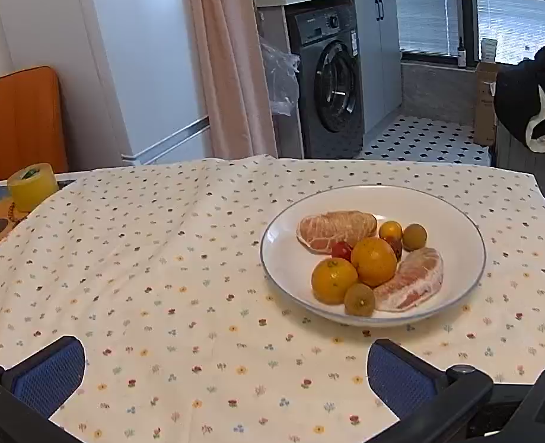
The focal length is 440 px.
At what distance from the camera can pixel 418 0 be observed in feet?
8.20

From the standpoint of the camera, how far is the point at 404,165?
605 millimetres

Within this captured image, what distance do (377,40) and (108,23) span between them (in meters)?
1.74

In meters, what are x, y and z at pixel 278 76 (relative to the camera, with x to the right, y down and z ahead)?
(0.029, -0.540, 1.590)

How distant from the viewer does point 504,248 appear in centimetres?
41.8

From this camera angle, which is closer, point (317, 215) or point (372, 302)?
point (372, 302)

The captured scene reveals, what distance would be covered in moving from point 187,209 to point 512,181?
438 millimetres

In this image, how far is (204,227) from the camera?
0.52m

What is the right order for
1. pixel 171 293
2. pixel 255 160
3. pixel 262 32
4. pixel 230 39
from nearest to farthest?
pixel 171 293 < pixel 255 160 < pixel 230 39 < pixel 262 32

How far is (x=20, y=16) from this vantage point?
110.0cm

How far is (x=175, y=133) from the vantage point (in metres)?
1.28

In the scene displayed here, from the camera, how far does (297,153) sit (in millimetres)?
1865

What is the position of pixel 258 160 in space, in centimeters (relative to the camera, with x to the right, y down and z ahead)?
(-2.1, -9.3, 66.8)

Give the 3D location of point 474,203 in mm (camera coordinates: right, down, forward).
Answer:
(246, -23, 499)

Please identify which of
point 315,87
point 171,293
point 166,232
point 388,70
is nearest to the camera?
point 171,293

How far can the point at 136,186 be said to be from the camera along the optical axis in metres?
0.64

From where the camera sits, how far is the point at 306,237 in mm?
435

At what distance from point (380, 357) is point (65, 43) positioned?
1.23 metres

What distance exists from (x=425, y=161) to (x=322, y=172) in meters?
1.80

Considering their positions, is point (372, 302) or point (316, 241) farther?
point (316, 241)

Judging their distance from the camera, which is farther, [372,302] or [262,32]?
[262,32]

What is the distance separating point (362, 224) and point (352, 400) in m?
0.18

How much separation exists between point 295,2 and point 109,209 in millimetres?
1349
